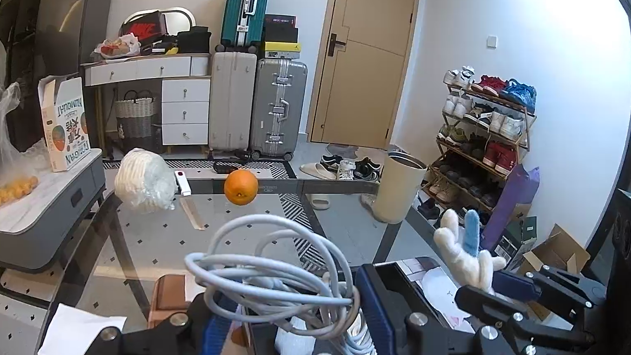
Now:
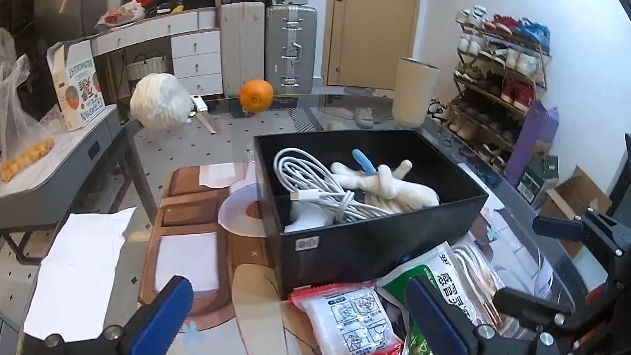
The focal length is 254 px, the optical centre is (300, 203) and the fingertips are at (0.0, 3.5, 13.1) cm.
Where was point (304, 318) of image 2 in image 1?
out of view
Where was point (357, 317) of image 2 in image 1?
out of view
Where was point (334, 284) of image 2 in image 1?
out of view
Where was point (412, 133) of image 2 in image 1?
[393, 268]
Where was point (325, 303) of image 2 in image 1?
out of view
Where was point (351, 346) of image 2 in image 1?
out of view
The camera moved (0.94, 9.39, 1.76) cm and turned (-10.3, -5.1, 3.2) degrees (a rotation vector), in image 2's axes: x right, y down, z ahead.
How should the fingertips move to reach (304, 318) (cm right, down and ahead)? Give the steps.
In image 1: out of view, so can't triangulate
Estimated depth ≈ 17.0 cm
Right of the camera ≈ 0.3 cm
Down from the camera ≈ 8.2 cm
From the fingertips = (right, down, depth) − fingertips = (0.3, 8.2, 17.0) − (0.0, 3.5, 13.1) = (0.3, 4.7, 3.9) cm
Is that point where the fingertips would close? no
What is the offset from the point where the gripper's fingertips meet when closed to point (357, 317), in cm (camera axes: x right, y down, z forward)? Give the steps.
In image 1: out of view, so can't triangulate
Estimated depth ≈ 14.8 cm
Right of the camera ≈ 3.7 cm
Down from the camera ≈ 7.3 cm
From the fingertips = (right, down, depth) − fingertips = (3.7, 7.3, 14.8) − (0.0, 3.5, 13.1) = (3.7, 3.8, 1.7) cm
Is that point where the fingertips would close? no
